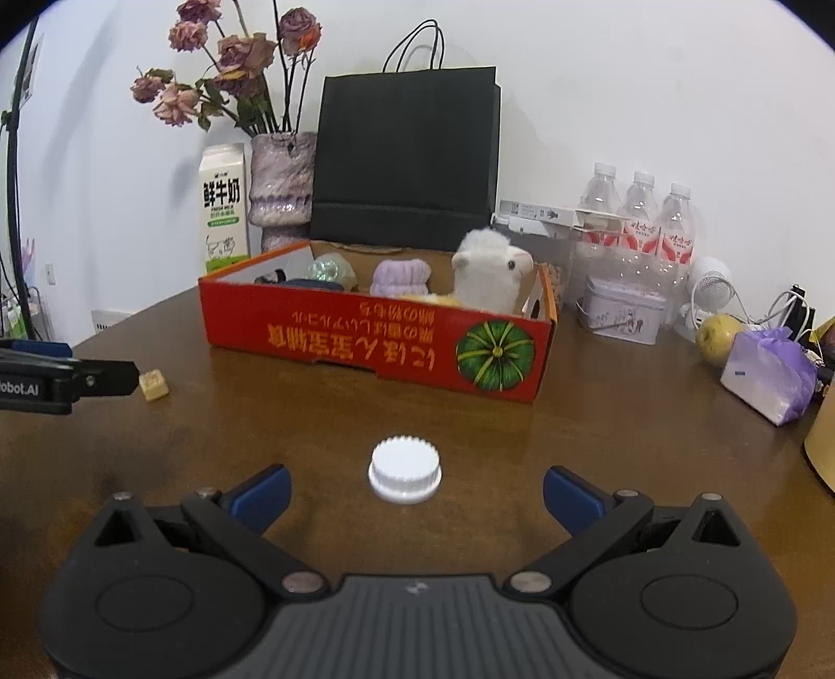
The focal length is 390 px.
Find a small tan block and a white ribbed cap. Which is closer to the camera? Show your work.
Small tan block: at (154, 386), depth ~ 26.4 cm
White ribbed cap: at (405, 468), depth ~ 20.1 cm
Compare the depths: 20.1 < 26.4
Closer to the camera: white ribbed cap
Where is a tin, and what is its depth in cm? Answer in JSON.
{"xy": [621, 313], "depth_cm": 43.0}
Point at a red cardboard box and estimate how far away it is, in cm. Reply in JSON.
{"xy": [376, 344], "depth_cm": 30.5}
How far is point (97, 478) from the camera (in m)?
0.18
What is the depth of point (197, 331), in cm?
38.9
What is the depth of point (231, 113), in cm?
45.0
